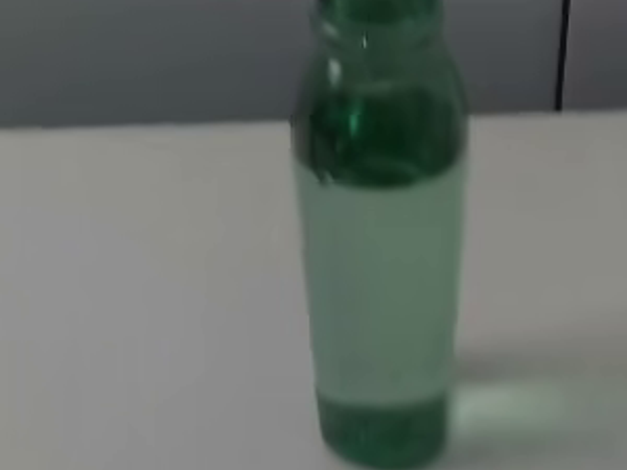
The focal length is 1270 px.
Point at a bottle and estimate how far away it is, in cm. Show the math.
Position in the image: (383, 118)
Edge pixels: (299, 198), (462, 198)
Apparent size = 462 − 299 = 163 px
True size ≈ 6.0 cm
Depth = focal length × true size ÷ apparent size = 1270 × 6.0 ÷ 163 = 46.7 cm
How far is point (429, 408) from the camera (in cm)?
53.2
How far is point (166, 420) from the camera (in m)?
0.567
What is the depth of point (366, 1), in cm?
41.5
